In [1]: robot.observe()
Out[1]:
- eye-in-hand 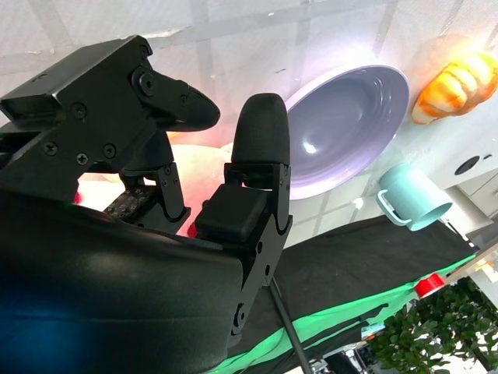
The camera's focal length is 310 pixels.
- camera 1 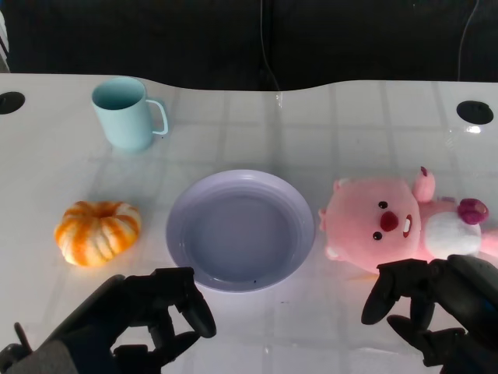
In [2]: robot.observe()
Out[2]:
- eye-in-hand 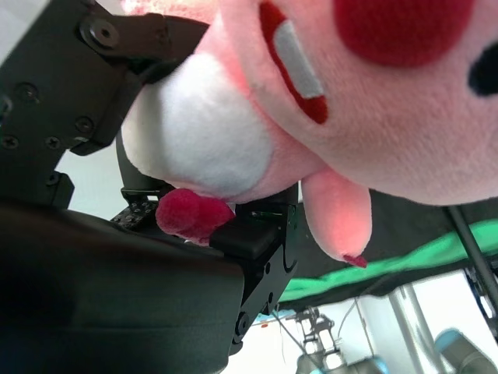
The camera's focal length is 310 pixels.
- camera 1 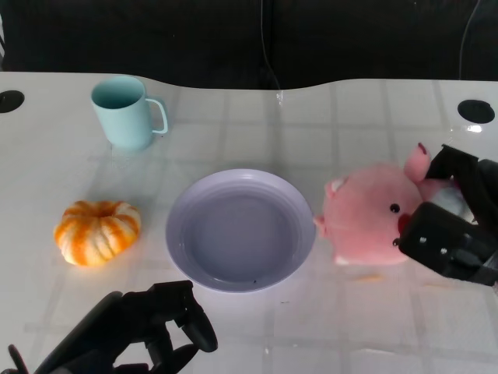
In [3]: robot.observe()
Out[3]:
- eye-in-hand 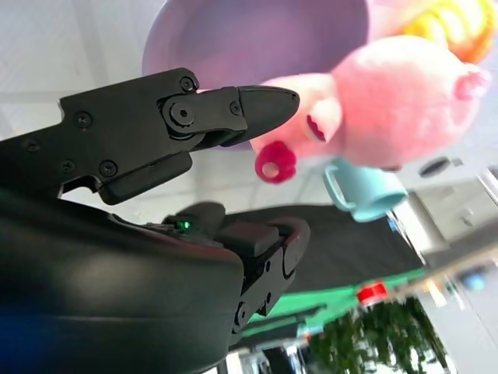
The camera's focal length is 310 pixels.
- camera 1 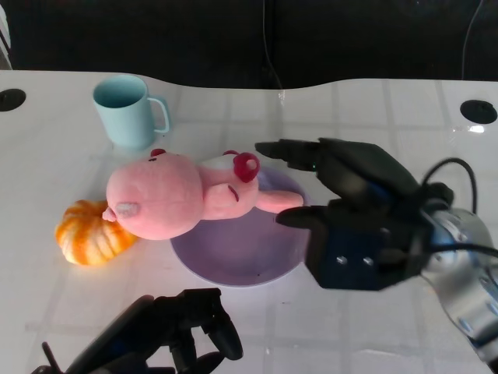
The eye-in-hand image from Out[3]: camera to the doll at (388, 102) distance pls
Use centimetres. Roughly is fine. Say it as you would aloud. Twenty-one centimetres
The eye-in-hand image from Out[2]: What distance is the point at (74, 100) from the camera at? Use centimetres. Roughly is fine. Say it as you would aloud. Six centimetres
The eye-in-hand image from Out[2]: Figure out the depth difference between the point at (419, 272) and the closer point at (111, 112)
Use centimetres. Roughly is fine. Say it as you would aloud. Sixty-six centimetres
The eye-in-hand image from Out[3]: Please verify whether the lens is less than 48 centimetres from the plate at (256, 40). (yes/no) Yes
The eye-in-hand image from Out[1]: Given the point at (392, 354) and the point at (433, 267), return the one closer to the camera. The point at (433, 267)
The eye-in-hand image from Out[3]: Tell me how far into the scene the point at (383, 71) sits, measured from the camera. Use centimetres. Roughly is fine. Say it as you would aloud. Twenty-one centimetres
